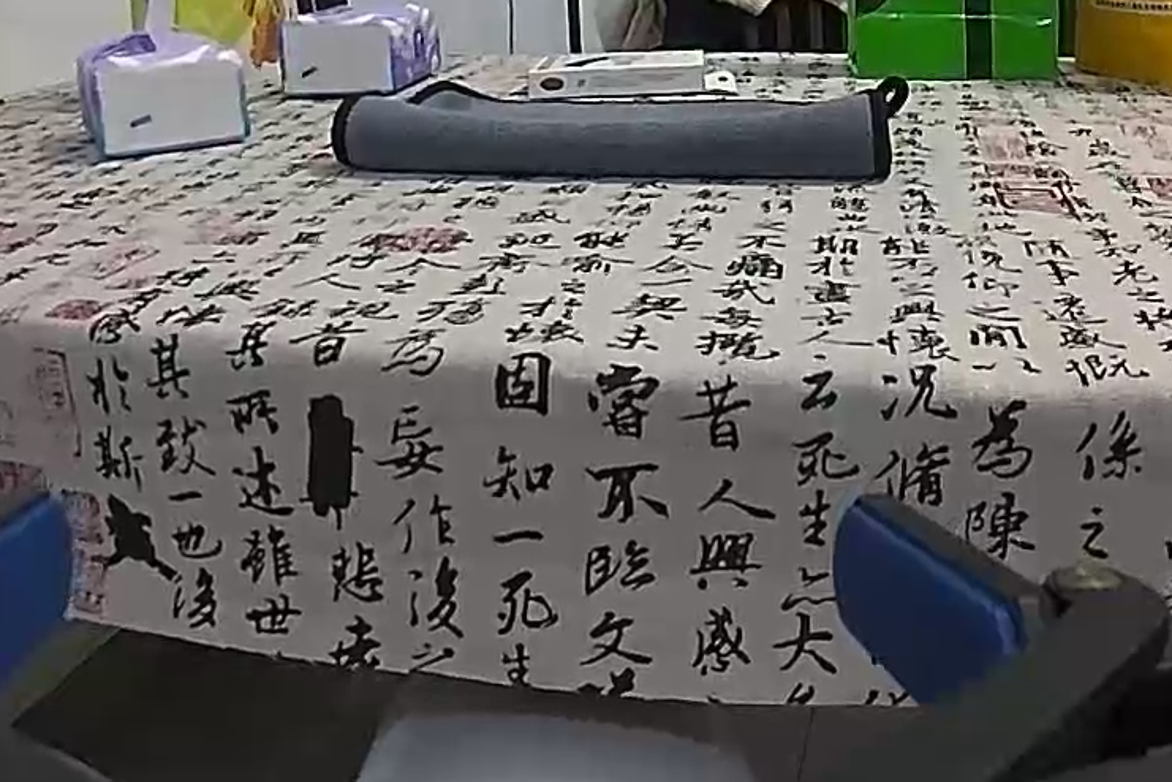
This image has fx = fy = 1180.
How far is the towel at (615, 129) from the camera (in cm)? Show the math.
Actual size: about 29.3 cm
Edges: (332, 129), (888, 129)
Size in pixels = 888 - 332 = 556 px
Depth = focal length * actual size / size in pixels = 1180 * 29.3 / 556 = 62.2 cm
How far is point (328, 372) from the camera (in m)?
0.382
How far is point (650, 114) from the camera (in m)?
0.607
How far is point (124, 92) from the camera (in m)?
0.730
